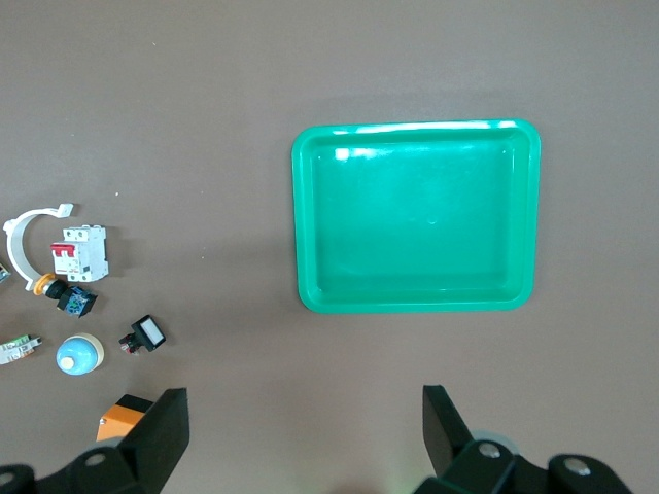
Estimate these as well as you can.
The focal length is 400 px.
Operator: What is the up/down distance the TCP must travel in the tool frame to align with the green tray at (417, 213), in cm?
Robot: up: 6.2 centimetres
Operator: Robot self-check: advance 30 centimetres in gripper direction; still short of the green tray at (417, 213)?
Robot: yes
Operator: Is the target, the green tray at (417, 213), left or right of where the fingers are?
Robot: right
